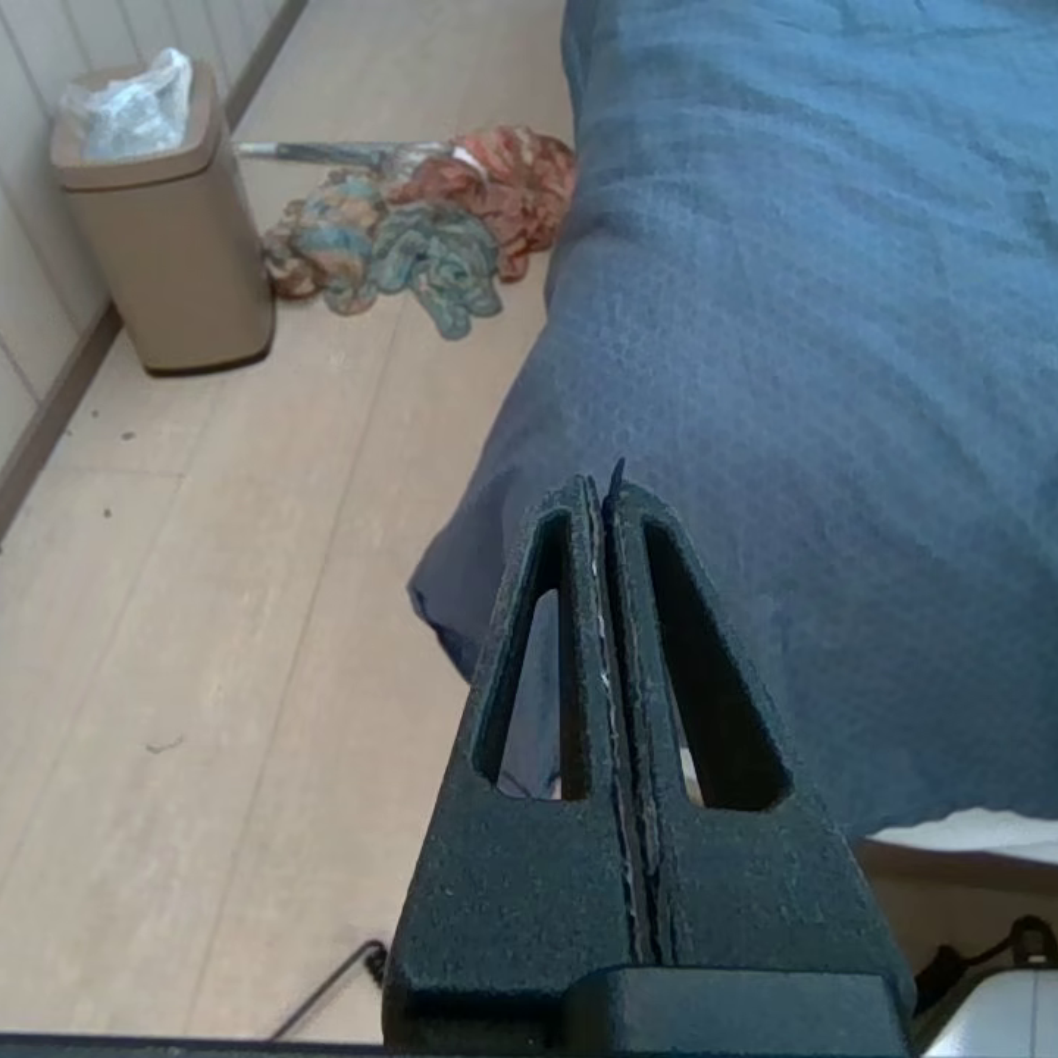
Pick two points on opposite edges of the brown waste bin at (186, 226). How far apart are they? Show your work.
Real size ≈ 18.7 cm
Opposite edges: (99, 261), (245, 203)
Apparent size = sqrt((245 - 99)^2 + (261 - 203)^2) = 157 px
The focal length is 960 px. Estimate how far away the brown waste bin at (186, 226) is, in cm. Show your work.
Distance from the camera = focal length * real size / apparent size = 960 * 18.7 / 157 = 114.3 cm
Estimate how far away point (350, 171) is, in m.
1.445
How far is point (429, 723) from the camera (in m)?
0.975
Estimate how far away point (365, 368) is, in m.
1.270
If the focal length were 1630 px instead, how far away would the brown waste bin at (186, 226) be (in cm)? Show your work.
Distance from the camera = focal length * real size / apparent size = 1630 * 18.7 / 157 = 194.1 cm
